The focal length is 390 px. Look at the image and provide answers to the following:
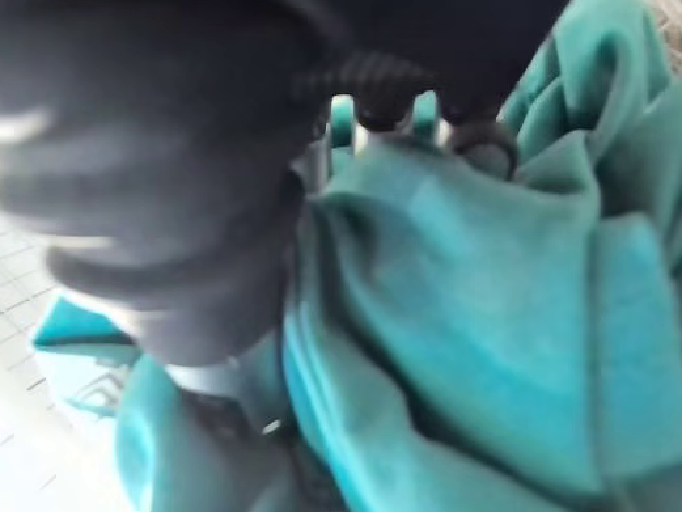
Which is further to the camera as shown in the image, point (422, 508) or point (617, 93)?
point (617, 93)

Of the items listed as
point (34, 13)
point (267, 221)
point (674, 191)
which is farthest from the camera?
point (674, 191)

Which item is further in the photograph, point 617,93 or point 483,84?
point 617,93

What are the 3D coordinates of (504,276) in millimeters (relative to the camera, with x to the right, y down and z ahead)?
(32, 4, 78)

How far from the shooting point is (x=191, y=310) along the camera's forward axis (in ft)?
0.229

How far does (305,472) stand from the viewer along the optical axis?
3.46 inches

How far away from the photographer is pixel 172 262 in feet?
0.205

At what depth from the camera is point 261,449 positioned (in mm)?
88

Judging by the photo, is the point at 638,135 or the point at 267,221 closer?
the point at 267,221

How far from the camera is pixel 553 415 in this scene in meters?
0.076

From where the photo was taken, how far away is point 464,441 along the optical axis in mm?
81

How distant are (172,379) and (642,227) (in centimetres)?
10.3

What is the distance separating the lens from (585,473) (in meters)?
0.077

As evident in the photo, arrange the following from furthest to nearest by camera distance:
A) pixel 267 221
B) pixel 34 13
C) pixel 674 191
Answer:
pixel 674 191, pixel 267 221, pixel 34 13

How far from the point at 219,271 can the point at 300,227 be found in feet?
0.097

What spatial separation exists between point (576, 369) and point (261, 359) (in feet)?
0.204

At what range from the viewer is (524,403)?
7.7cm

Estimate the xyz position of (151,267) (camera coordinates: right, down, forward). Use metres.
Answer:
(-0.030, 0.002, 0.063)

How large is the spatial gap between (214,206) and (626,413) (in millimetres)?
85

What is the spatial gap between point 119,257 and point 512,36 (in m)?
0.074

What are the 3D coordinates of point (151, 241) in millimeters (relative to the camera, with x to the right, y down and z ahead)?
(-28, -2, 59)

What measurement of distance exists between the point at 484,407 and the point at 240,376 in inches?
2.00

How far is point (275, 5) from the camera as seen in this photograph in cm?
4.8
